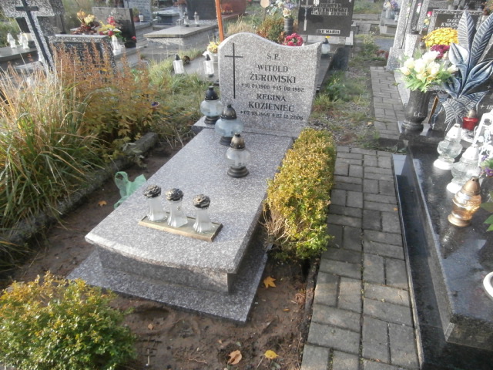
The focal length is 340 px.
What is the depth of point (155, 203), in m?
1.649
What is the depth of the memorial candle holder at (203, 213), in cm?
164.9
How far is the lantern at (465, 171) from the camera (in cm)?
190.4
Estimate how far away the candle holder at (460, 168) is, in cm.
190.4
